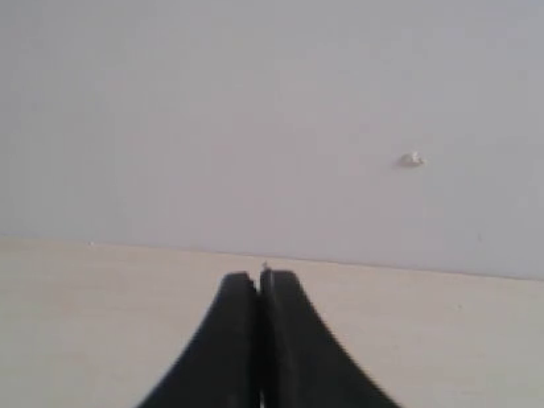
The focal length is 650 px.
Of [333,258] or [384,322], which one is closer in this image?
[384,322]

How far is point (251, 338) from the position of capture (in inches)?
3.71

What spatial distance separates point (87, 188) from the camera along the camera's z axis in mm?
688

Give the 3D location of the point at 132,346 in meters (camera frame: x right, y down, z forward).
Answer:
(-0.117, 0.118, 0.554)

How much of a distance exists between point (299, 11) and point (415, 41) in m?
0.113

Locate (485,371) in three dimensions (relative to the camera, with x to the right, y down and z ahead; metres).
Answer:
(0.176, 0.137, 0.563)

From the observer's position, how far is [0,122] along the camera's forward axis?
65.6 cm

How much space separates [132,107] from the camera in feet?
2.118

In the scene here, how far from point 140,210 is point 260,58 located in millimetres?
212

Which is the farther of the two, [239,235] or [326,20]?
[239,235]

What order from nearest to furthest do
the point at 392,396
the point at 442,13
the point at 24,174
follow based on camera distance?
the point at 392,396 → the point at 442,13 → the point at 24,174

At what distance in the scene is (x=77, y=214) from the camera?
0.703 metres

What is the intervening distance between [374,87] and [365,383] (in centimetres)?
57.0

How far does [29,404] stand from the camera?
18.87 inches

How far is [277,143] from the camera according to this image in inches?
25.93

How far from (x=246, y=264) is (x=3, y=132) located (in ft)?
0.948

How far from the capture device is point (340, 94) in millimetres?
634

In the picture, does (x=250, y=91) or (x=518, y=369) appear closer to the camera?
(x=518, y=369)

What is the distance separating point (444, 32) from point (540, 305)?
0.959 feet

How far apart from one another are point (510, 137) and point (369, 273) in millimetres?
201

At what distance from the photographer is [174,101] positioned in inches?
25.23

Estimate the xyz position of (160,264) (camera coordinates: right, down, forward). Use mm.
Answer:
(-118, 64, 694)

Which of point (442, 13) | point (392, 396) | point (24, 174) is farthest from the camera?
point (24, 174)
